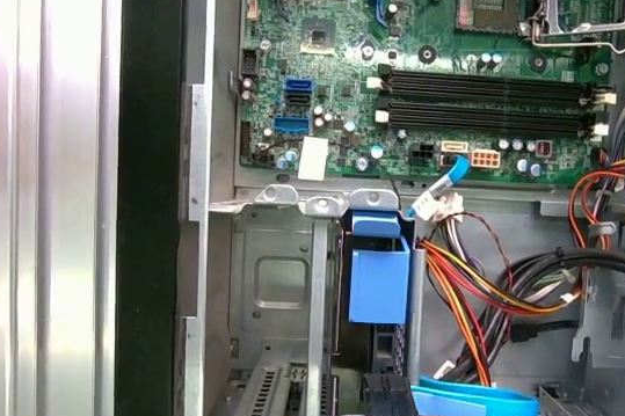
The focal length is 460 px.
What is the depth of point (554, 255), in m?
0.275
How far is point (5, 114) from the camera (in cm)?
30.7
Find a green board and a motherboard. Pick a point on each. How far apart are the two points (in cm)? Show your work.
Green board: at (333, 8), depth ~ 29.6 cm
Motherboard: at (386, 48), depth ~ 29.9 cm
Offset in the image plane ~ 4.3 cm
Depth offset = 29.9 - 29.6 = 0.3 cm
Total distance = sqrt(offset in the image plane**2 + depth offset**2) = sqrt(4.3**2 + 0.3**2) = 4.3 cm
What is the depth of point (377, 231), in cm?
16.0
